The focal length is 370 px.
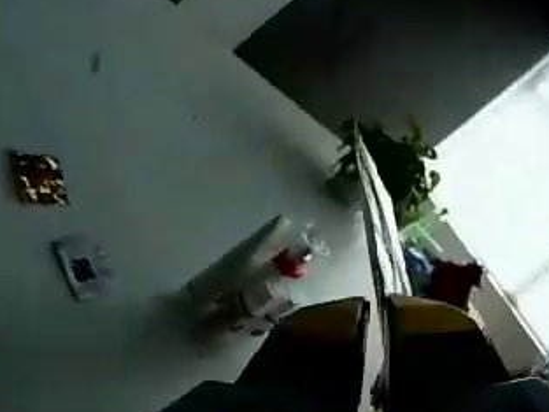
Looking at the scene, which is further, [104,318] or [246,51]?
[246,51]

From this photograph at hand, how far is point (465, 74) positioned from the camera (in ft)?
8.009

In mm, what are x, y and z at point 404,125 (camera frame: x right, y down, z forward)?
(988, -607, 2660)

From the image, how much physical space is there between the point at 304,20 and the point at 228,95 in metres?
2.864

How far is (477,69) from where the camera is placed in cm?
239.1

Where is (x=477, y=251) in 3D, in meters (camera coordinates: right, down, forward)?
(1.340, 0.362, 2.231)

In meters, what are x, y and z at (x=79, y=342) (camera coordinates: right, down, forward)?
(-0.179, 0.129, 0.286)

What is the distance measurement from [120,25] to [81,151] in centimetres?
40.5

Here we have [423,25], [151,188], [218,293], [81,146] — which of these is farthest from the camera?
[423,25]

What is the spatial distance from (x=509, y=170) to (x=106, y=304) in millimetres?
2591

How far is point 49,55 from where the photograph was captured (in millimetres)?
448

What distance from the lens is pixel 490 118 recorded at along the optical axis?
234.1 cm

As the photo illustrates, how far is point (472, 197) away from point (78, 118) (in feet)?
8.181

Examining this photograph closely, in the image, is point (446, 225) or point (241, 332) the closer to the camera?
point (241, 332)

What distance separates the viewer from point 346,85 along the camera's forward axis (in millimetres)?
2989

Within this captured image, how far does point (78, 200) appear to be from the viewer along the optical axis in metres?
0.382

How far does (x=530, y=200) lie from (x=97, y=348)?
2565 millimetres

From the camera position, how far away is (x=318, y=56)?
319.0 centimetres

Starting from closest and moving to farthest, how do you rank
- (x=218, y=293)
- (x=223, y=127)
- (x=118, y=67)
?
(x=218, y=293)
(x=118, y=67)
(x=223, y=127)

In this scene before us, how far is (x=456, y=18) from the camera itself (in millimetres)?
2541

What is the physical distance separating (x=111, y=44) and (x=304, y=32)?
3108 millimetres

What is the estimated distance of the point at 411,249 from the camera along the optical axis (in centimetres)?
128.6

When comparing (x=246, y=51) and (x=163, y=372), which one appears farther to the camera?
(x=246, y=51)
